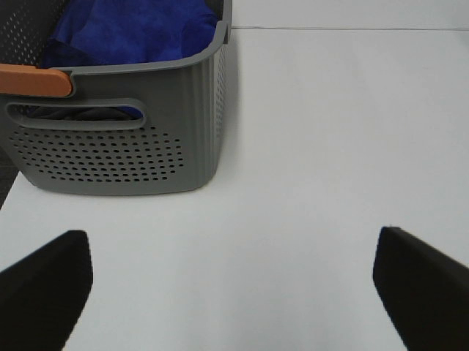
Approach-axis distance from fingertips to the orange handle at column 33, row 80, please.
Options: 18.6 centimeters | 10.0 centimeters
18.6 centimeters
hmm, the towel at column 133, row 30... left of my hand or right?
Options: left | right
left
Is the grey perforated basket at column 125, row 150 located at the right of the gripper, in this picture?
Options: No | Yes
No
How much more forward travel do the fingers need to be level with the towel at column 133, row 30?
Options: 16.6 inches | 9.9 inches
16.6 inches
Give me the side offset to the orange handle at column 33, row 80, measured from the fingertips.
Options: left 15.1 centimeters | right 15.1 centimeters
left 15.1 centimeters
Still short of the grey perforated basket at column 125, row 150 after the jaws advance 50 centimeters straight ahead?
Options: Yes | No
No
